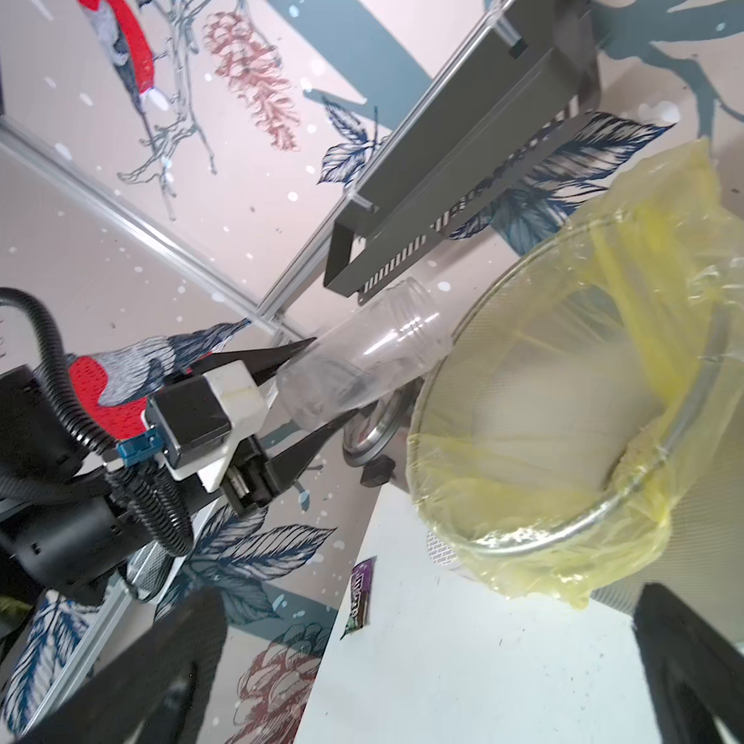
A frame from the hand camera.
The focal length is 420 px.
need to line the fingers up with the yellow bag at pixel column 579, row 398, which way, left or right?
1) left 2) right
2
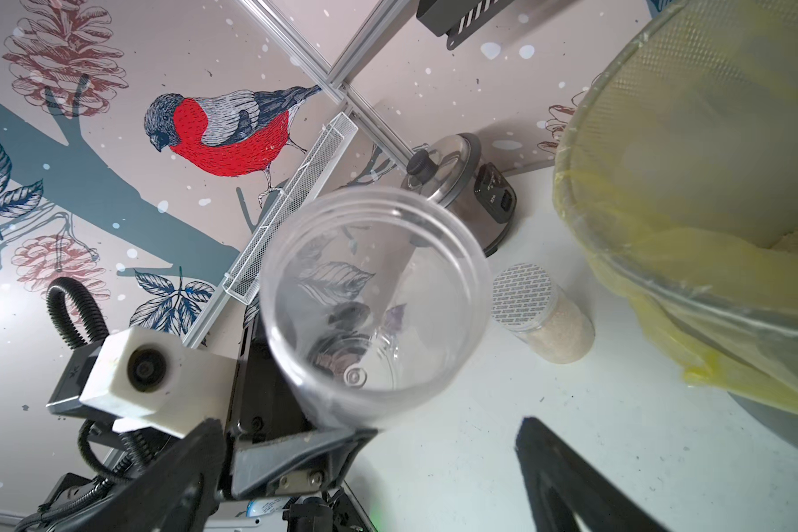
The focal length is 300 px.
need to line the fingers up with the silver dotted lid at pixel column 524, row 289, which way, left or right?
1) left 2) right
2
